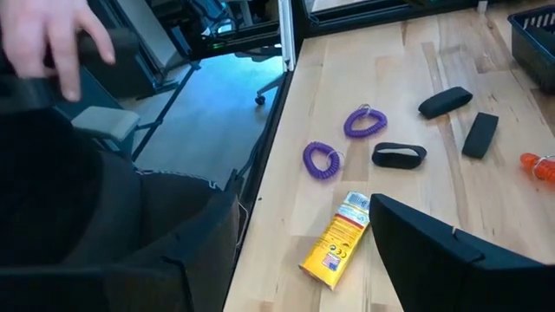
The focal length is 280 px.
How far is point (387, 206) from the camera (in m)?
0.092
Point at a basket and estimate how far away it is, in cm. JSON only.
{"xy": [532, 56], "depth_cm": 31.6}
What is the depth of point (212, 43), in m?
0.652
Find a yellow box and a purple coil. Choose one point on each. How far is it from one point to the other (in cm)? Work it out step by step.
Yellow box: at (326, 261), depth ≈ 25.7 cm
Purple coil: at (316, 146), depth ≈ 36.6 cm
Gap across the image ≈ 10.8 cm
Depth gap = 36.6 − 25.7 = 10.9 cm
Straight-line distance = √(gap across the image² + depth gap²) = √(10.8² + 10.9²) = 15.3 cm
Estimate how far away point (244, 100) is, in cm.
194.3
